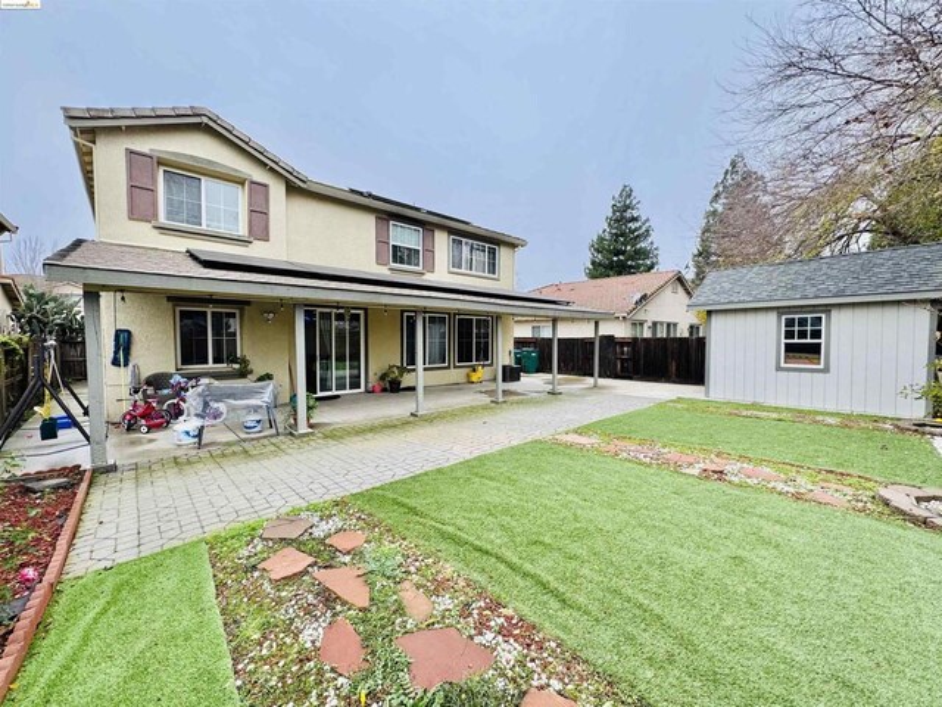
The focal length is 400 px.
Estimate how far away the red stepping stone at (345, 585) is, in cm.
274.6
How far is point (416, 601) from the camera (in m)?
2.541
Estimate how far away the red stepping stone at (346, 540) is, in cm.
334.6
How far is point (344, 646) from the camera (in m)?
2.177
